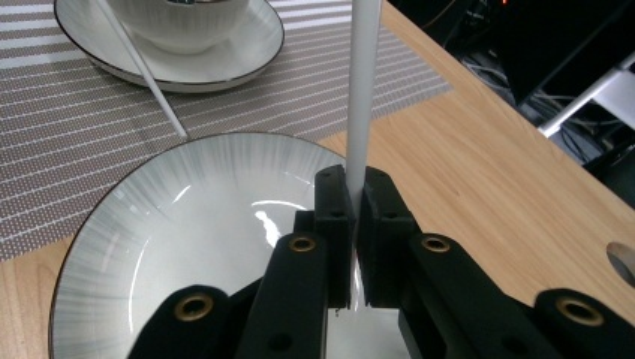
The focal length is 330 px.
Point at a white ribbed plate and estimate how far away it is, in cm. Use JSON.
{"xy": [183, 228], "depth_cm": 18.7}
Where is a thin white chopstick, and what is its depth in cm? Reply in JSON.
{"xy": [146, 75], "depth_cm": 21.8}
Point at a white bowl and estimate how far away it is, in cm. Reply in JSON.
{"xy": [183, 26], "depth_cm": 23.3}
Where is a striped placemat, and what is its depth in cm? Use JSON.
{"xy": [84, 126], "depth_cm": 22.6}
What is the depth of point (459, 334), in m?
0.05
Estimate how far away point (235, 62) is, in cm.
29.7
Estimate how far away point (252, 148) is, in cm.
20.9
